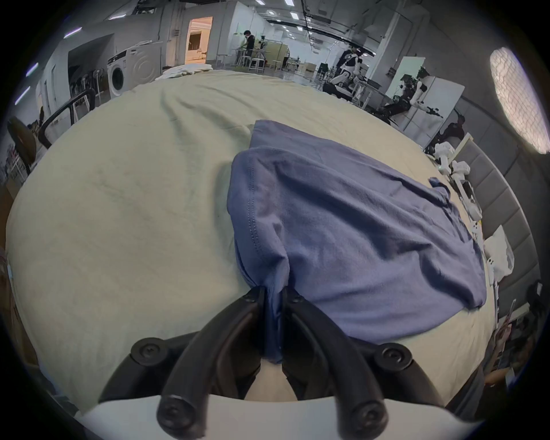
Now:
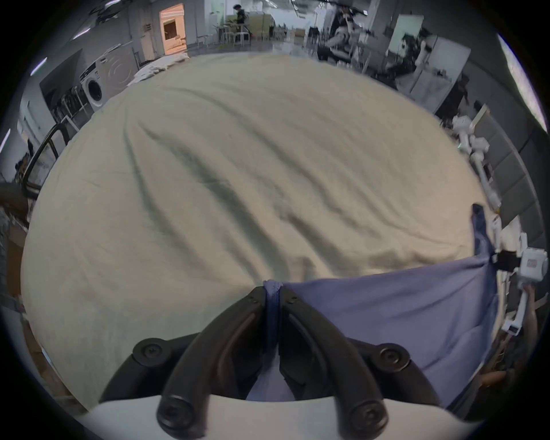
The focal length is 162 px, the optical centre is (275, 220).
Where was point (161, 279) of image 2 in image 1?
[179, 166]
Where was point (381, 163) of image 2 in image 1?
[351, 146]
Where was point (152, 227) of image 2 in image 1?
[181, 142]
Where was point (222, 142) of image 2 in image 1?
[239, 115]
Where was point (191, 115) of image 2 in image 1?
[217, 101]
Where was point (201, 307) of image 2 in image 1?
[205, 182]
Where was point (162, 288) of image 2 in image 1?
[177, 171]
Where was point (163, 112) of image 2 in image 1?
[195, 96]
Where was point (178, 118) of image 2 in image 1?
[207, 100]
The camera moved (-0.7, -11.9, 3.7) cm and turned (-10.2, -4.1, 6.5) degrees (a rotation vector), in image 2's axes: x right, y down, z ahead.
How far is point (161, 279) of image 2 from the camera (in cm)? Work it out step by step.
Same point in image 1: (179, 166)
Lens distortion: too large to triangulate
Estimated depth ≈ 10.6 cm
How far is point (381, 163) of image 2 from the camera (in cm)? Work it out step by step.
Same point in image 1: (351, 146)
Lens distortion: too large to triangulate
Estimated depth ≈ 18.4 cm
